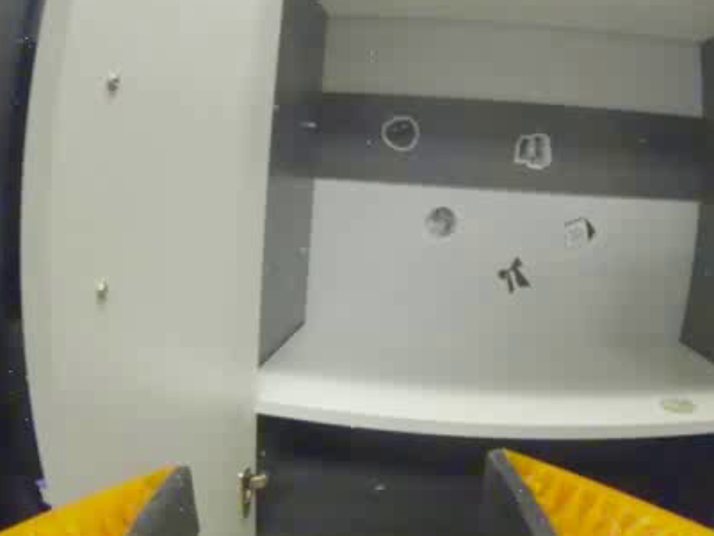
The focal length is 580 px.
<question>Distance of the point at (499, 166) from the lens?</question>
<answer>About 0.629 m.</answer>
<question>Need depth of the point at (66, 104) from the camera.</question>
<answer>About 0.181 m.</answer>
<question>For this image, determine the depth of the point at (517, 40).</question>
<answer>About 0.607 m.</answer>
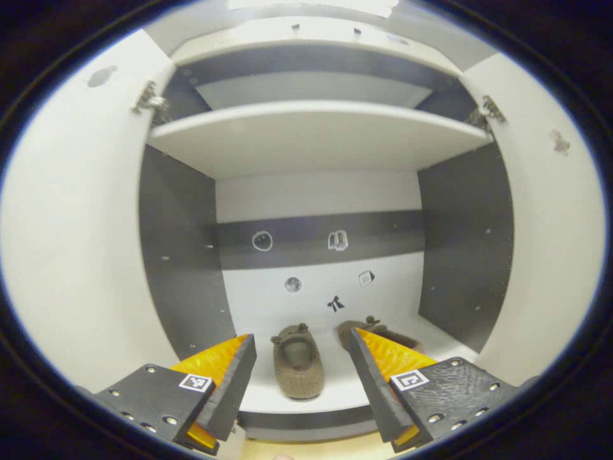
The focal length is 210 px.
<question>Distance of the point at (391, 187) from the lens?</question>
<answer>About 0.443 m.</answer>
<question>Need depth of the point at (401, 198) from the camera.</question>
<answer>About 0.446 m.</answer>
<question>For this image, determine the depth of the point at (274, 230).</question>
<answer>About 0.419 m.</answer>
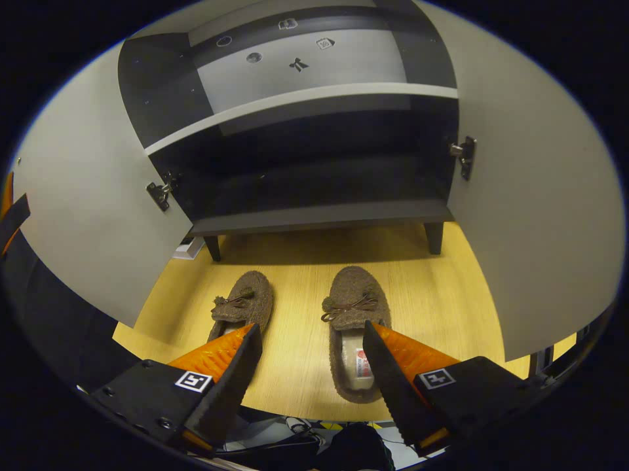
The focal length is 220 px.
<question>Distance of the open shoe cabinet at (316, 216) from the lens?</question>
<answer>About 0.314 m.</answer>
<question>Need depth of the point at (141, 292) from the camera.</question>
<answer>About 0.218 m.</answer>
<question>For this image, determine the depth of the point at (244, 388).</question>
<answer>About 0.082 m.</answer>
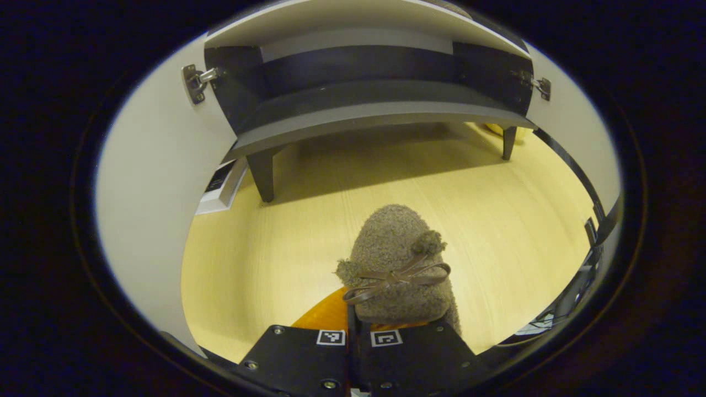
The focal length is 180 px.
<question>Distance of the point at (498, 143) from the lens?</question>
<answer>About 0.235 m.</answer>
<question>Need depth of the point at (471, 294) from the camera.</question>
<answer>About 0.109 m.</answer>
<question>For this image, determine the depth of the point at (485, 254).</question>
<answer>About 0.130 m.</answer>
